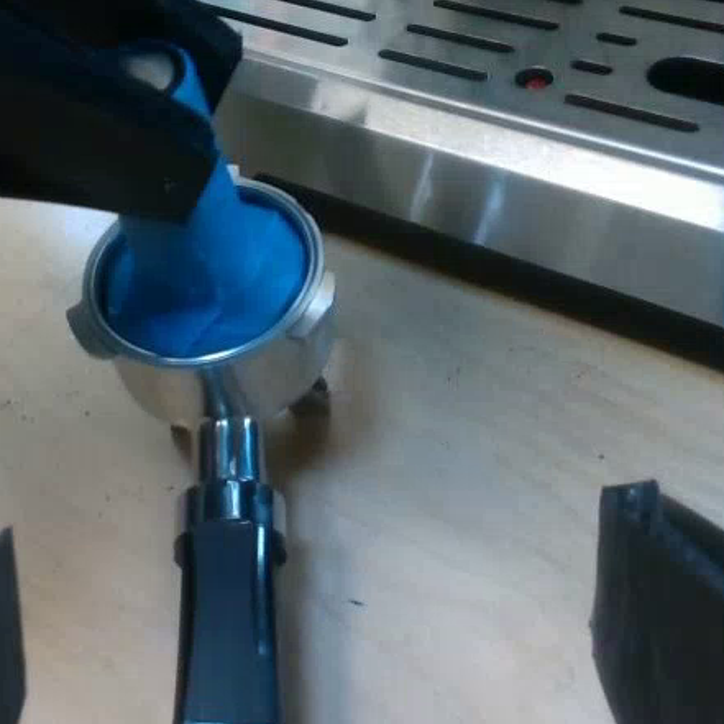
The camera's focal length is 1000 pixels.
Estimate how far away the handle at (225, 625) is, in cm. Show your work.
Real span ≈ 2.0 cm
Edge pixels: (180, 625), (274, 626)
Span in the image = √((274 − 180)² + (626 − 625)²) = 94 px
Depth = focal length × real span ÷ span in the image = 1000 × 2.0 ÷ 94 = 21.3 cm
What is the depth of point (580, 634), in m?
0.233
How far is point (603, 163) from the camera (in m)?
0.258
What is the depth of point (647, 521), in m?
0.099
